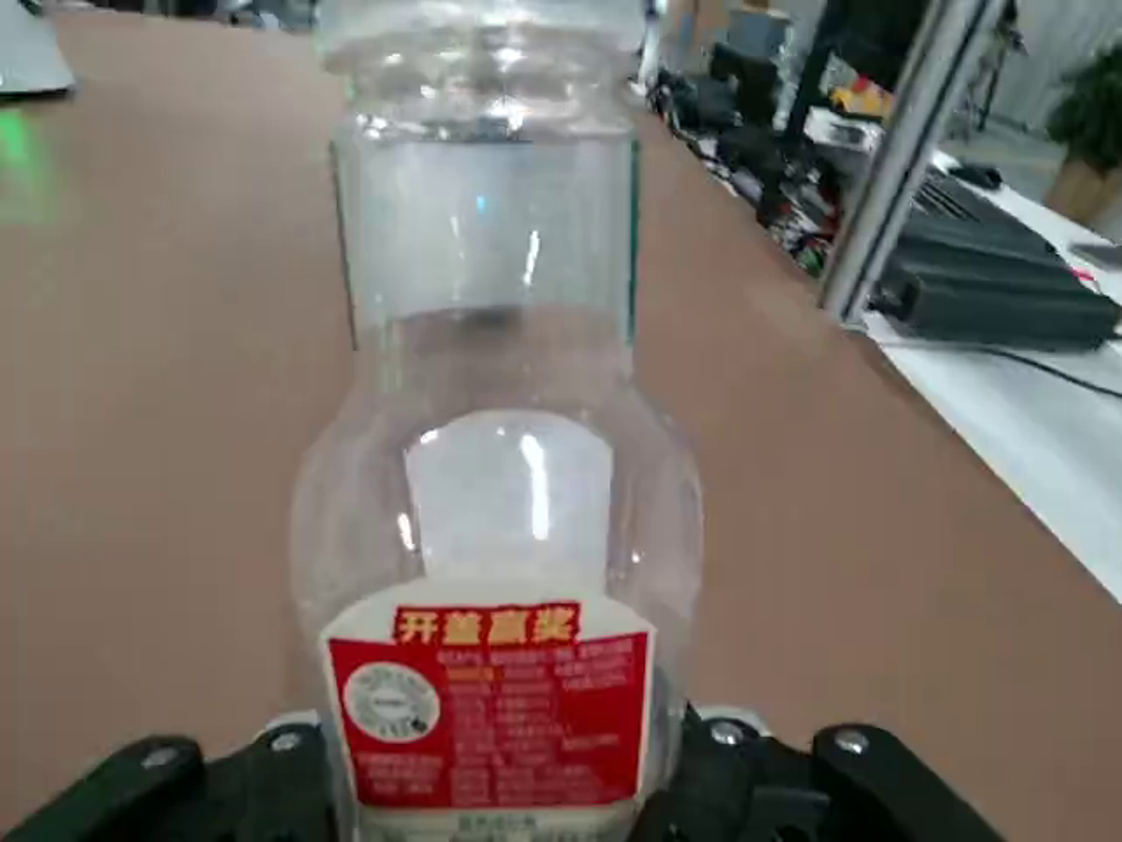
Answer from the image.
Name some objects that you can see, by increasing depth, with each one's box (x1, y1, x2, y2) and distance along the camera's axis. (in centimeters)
black electronic device: [4, 709, 1001, 842], 11.1 cm
metal post: [820, 0, 1005, 325], 55.8 cm
black electronic device: [870, 170, 1122, 349], 77.3 cm

